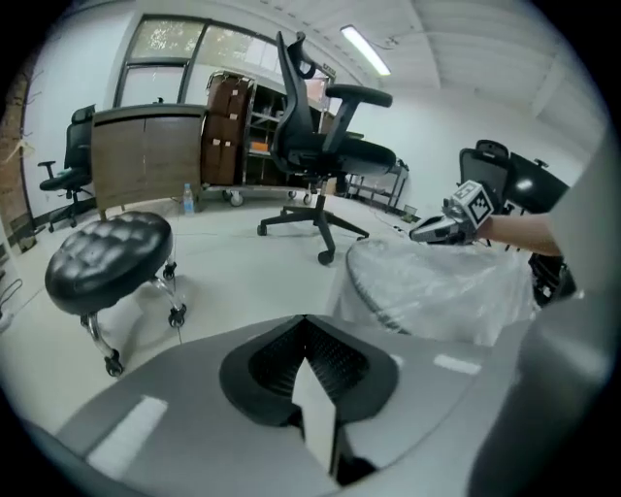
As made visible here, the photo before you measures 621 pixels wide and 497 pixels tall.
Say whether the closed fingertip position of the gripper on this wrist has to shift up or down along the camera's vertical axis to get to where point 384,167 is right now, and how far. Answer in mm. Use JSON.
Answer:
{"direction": "up", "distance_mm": 373}

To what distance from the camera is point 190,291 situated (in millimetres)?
380

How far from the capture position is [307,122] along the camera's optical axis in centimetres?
67.9

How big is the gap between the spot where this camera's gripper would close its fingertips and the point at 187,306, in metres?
0.43

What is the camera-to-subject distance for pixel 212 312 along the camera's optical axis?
0.35 m

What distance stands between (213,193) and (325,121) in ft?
4.54

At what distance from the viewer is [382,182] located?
252.9 centimetres

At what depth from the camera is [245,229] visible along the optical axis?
2.728 ft

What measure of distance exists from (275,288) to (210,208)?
1016mm

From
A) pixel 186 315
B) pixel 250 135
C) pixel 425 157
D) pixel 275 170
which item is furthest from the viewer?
pixel 425 157

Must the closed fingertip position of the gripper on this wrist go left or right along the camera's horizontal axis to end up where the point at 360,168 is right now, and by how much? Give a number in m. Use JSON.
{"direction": "right", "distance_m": 0.225}

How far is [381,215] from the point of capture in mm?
2176

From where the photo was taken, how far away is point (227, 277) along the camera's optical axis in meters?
0.48

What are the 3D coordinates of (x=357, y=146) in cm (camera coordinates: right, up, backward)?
(19.6, 38.4, -48.3)

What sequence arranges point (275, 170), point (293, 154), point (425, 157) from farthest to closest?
point (425, 157)
point (275, 170)
point (293, 154)

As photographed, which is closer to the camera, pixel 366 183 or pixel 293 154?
pixel 293 154

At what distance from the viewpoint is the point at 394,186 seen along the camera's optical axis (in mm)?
2216

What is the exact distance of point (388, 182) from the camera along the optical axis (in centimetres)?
244.3

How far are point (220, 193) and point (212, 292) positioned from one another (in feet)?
4.34

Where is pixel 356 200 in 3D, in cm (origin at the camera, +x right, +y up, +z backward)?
(114.7, 104.1, -317.5)

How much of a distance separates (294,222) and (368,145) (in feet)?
2.33

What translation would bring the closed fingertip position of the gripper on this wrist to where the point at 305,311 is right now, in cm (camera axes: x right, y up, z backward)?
(-1.2, -14.4, -31.0)

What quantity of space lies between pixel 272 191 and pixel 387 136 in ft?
8.63

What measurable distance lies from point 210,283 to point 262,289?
0.589 ft

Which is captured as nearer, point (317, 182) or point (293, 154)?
point (293, 154)

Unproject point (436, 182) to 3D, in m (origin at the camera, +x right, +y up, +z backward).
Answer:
(2.289, 1.112, -1.969)

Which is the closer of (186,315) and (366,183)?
(186,315)
